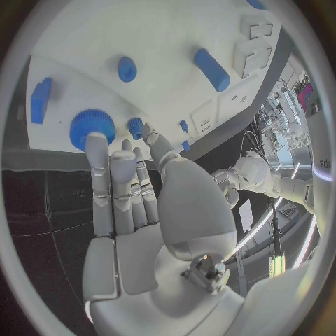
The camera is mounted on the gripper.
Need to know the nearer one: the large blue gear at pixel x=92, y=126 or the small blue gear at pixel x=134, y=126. large blue gear
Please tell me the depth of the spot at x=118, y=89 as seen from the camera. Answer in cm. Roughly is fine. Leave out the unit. 8
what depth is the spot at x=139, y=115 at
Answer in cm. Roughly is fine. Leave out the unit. 13
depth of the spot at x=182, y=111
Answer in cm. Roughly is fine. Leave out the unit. 17
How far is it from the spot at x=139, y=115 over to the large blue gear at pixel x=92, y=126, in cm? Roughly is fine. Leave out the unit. 7
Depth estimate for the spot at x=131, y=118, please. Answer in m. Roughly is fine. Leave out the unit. 0.13
